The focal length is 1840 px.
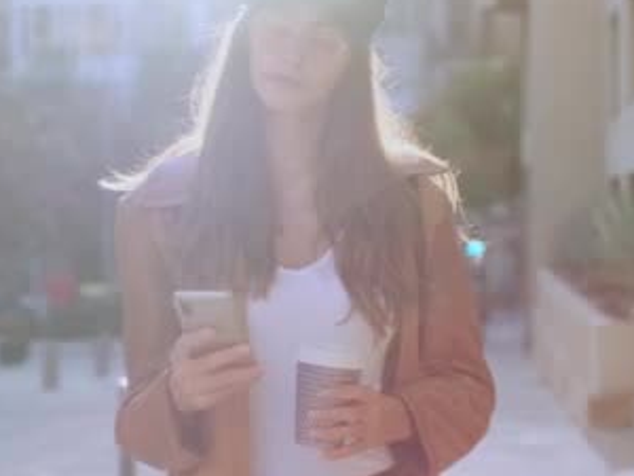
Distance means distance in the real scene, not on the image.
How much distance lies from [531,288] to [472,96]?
21604 mm

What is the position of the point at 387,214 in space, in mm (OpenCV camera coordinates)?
(115, -38, 2986)

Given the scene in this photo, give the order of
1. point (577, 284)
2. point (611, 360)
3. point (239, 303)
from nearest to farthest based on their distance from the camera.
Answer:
point (239, 303), point (611, 360), point (577, 284)

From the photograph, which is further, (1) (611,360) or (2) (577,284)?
(2) (577,284)

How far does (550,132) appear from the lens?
30.7 metres

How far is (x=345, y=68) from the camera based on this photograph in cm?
310

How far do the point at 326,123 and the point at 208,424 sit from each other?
563 mm

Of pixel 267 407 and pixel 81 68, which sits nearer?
pixel 267 407

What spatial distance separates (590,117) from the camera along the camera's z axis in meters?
30.5

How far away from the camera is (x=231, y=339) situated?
9.05 ft

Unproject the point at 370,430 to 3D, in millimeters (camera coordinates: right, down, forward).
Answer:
(83, 297, 2842)

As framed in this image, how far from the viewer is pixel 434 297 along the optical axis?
3.02m

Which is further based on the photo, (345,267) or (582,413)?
(582,413)

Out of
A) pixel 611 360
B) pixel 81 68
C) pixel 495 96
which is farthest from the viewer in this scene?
pixel 81 68

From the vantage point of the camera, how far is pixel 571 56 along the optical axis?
101 feet

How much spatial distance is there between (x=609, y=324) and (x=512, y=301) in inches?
1638

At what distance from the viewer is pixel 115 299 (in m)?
38.1

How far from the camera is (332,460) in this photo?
2884mm

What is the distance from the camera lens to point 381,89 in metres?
3.24

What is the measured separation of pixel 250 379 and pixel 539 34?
28397 mm

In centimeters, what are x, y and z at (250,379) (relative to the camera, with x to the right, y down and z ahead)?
(-10, 21, 279)

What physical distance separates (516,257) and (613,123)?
31.8 metres

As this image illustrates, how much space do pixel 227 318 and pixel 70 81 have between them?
1926 inches
